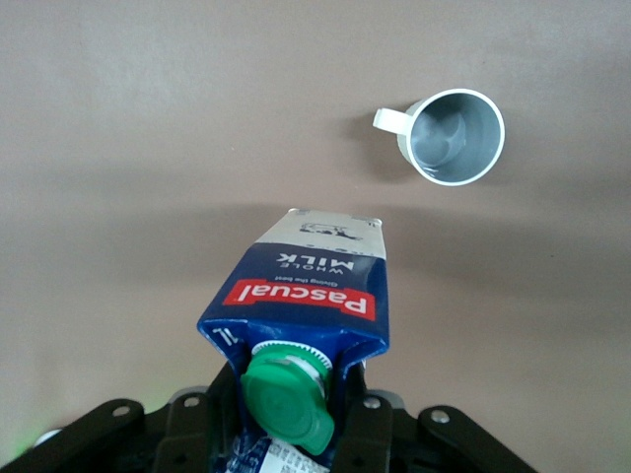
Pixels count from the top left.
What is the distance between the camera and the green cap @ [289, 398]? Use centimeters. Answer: That's 12.5 cm.
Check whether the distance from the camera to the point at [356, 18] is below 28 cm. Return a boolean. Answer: False
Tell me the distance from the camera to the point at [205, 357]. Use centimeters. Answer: Estimated at 53.4 cm.
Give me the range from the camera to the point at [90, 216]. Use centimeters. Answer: The point at [90, 216] sits about 48.0 cm away.
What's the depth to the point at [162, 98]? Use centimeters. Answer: Close to 42.9 cm.
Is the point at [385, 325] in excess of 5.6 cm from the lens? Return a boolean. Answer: True
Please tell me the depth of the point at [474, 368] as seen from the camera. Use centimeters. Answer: Roughly 50.8 cm.
